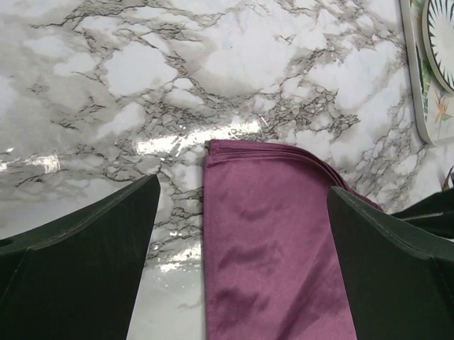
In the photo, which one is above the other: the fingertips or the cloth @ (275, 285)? the fingertips
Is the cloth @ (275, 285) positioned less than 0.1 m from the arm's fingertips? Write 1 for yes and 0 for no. 0
